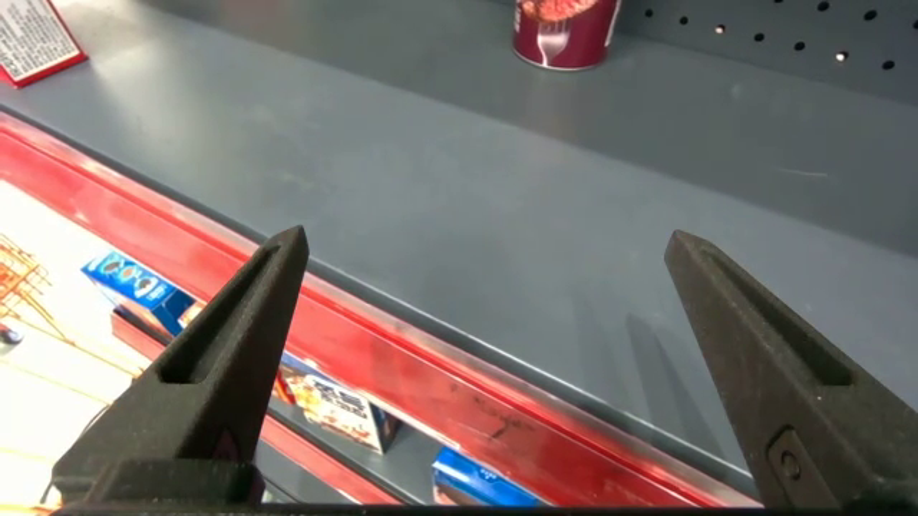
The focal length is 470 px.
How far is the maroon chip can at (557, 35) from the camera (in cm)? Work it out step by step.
Physical size: about 7.1 cm
Edges: (515, 35), (611, 35)
Size in pixels = 611 - 515 = 96 px
Depth = focal length * physical size / size in pixels = 470 * 7.1 / 96 = 34.8 cm
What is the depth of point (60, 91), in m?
0.320
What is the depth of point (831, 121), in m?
0.310
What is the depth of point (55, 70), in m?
0.335
